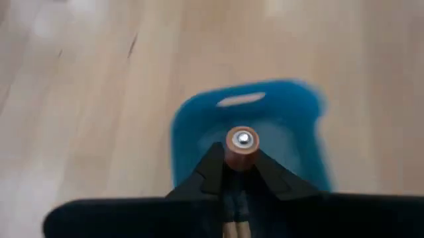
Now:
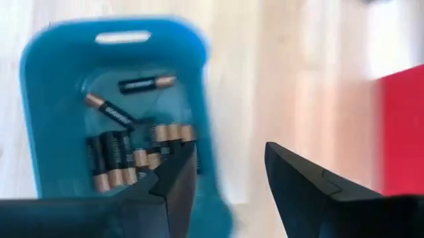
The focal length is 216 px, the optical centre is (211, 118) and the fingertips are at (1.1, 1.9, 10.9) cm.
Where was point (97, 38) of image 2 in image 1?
[219, 102]
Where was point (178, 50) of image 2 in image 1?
[290, 104]
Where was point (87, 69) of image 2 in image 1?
[207, 126]
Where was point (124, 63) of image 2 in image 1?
[236, 119]
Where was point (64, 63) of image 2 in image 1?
[192, 123]
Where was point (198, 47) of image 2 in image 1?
[312, 102]
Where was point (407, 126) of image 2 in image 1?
out of view
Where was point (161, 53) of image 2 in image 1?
[272, 108]
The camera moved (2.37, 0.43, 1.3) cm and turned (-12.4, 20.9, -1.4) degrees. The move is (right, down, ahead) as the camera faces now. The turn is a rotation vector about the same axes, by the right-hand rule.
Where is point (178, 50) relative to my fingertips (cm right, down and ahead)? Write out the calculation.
In image 1: (290, 104)
Lens distortion: small
Without the rotation = (290, 104) rotated by (12.4, -20.9, 1.4) degrees = (210, 59)
Shift in x = 210 - 178 = 32 px
Pixels from centre = 210 - 211 = -1 px
Depth = (focal length * move right - pixels from centre * move ahead) / shift = (216 * 2.37 - (-1) * 1.3) / 32 = (511.92 - (-1.3)) / 32 = 513.22 / 32 = 16.0 cm
Right of the camera = (x - centre x) * depth / focal length = (178 - 211) * 16.0 / 216 = -2.4 cm
Down from the camera = (y - centre y) * depth / focal length = (50 - 118) * 16.0 / 216 = -5.0 cm
Offset = (right, down, depth) - fingertips = (-2.4, -5.0, 16.0) - (1.1, 1.9, 10.9) = (-3.5, -6.9, 5.1) cm
Is that point where the fingertips would close? no
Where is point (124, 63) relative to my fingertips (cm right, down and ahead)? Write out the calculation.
In image 1: (236, 119)
Lens distortion: small
Without the rotation = (236, 119) rotated by (12.4, -20.9, 1.4) degrees = (156, 70)
Shift in x = 156 - 124 = 32 px
Pixels from centre = 156 - 211 = -55 px
Depth = (focal length * move right - pixels from centre * move ahead) / shift = (216 * 2.37 - (-55) * 1.3) / 32 = (511.92 - (-71.5)) / 32 = 583.42 / 32 = 18.2 cm
Right of the camera = (x - centre x) * depth / focal length = (124 - 211) * 18.2 / 216 = -7.3 cm
Down from the camera = (y - centre y) * depth / focal length = (63 - 118) * 18.2 / 216 = -4.6 cm
Offset = (right, down, depth) - fingertips = (-7.3, -4.6, 18.2) - (1.1, 1.9, 10.9) = (-8.4, -6.5, 7.3) cm
Is that point where the fingertips would close? no
